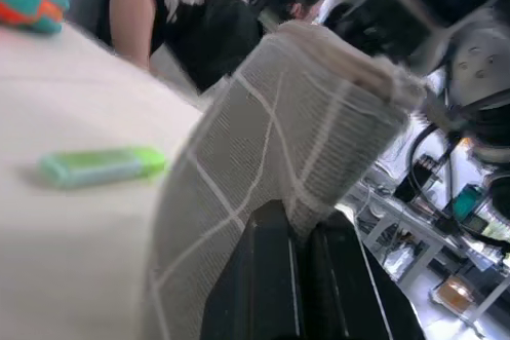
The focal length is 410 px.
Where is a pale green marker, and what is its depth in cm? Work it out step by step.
Position in the image: (101, 163)
Endpoints: (101, 150), (103, 184)
Size in pixels = sqrt((103 - 101)^2 + (184 - 150)^2) = 34 px
True size ≈ 2.4 cm
Depth = focal length * true size / size in pixels = 410 * 2.4 / 34 = 28.9 cm
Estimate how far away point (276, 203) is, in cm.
8.5
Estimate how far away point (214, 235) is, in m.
0.120
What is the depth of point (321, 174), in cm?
7.6
